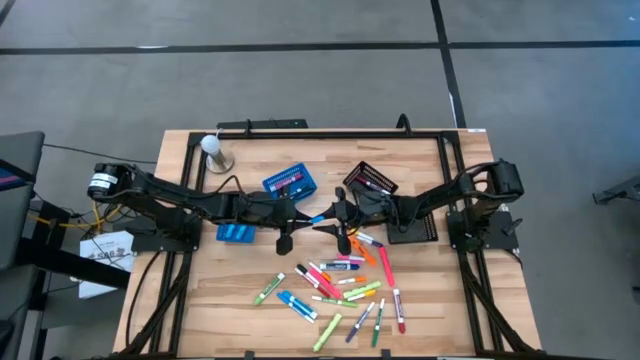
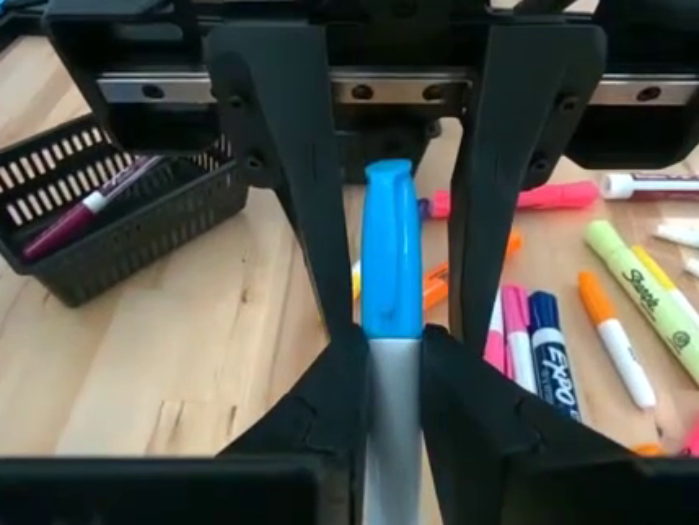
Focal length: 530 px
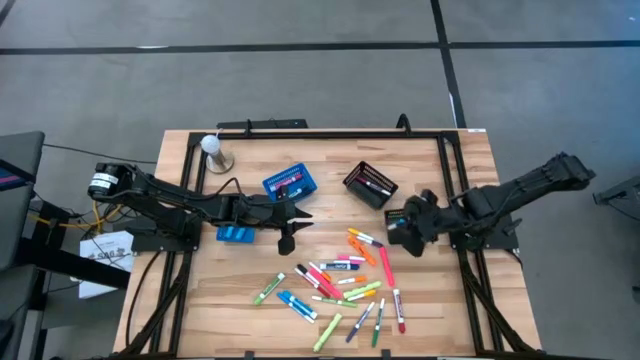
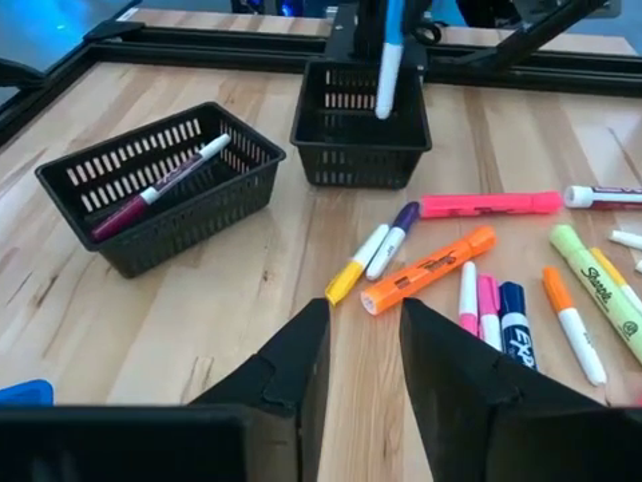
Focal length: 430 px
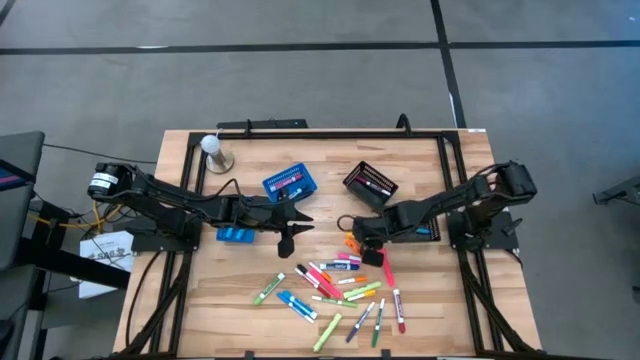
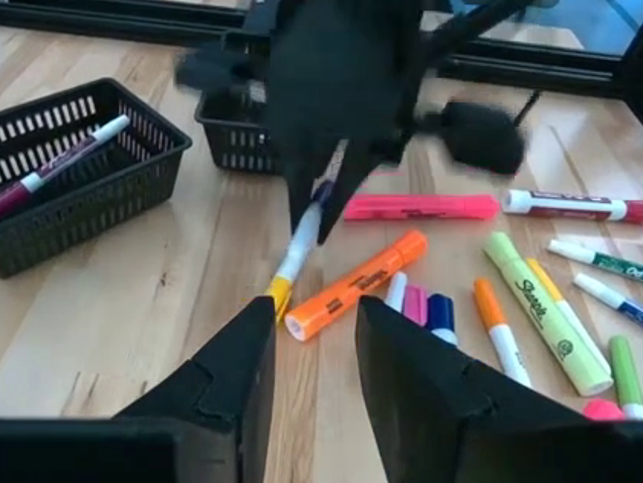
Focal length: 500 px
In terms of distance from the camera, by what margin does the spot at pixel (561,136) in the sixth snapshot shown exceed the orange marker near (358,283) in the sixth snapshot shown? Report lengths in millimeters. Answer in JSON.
{"value_mm": 181}
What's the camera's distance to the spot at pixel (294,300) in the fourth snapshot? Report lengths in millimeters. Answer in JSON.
{"value_mm": 304}
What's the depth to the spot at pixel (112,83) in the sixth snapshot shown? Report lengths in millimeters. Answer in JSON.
{"value_mm": 362}
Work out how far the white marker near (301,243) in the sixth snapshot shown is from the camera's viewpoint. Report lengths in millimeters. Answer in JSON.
{"value_mm": 310}
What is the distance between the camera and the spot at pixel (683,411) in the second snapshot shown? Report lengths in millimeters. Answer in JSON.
{"value_mm": 269}
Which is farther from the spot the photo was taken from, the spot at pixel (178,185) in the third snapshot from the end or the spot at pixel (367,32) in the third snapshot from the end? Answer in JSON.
{"value": "spot at pixel (367,32) in the third snapshot from the end"}
